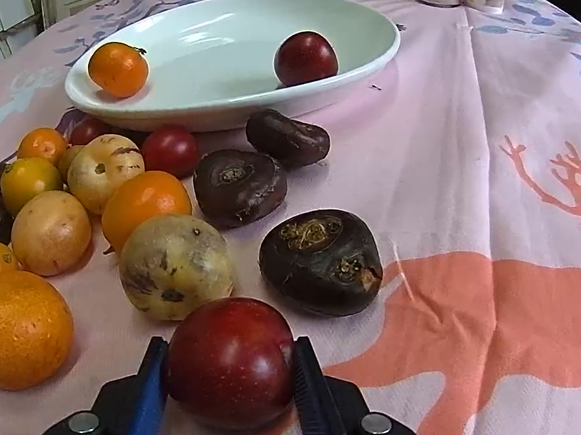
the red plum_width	3.5 centimetres
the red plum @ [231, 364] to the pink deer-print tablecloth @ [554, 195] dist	18.2 centimetres
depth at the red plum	9.9 centimetres
